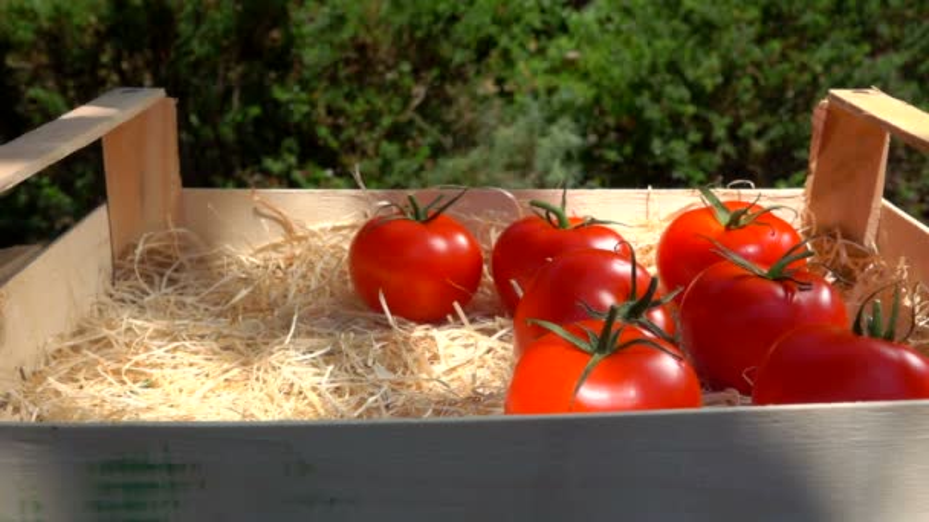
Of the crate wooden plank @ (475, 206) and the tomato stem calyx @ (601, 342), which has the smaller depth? Comparing the crate wooden plank @ (475, 206) with the tomato stem calyx @ (601, 342), the nearer to the camera is the tomato stem calyx.
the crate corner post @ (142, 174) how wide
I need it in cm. Side to side, the width of the crate corner post @ (142, 174) is about 4.2 cm.
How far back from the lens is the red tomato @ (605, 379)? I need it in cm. In camera coordinates, the red tomato @ (605, 379) has a depth of 65.7 cm.
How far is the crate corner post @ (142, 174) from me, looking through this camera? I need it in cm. Relative to the camera, the crate corner post @ (142, 174) sits at a depth of 94.8 cm.
